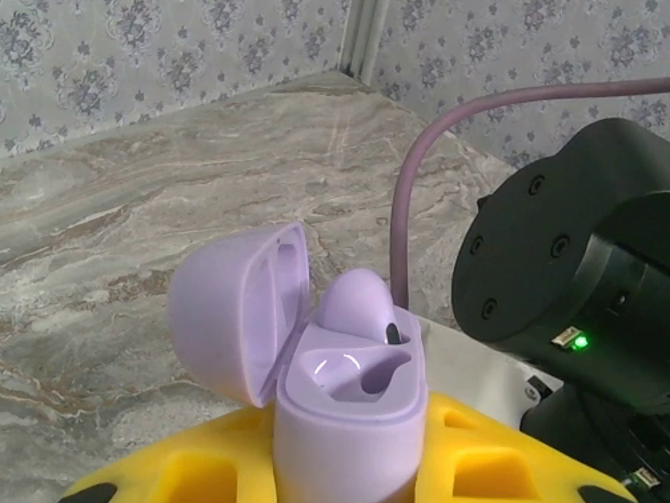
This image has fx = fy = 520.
If I'm looking through this camera, how far away is point (213, 110), in centimeters? Round it. Answer: about 61 centimeters
Distance to point (159, 164) exceeds distance to point (19, 339) by how much, in centimeters? Round it. Answer: about 17 centimeters
Given point (410, 392) and point (344, 27), return the one farther from the camera. Answer: point (344, 27)
How far is point (157, 219) from me, looking through this camera, in centimeters? Round it. Answer: about 46 centimeters
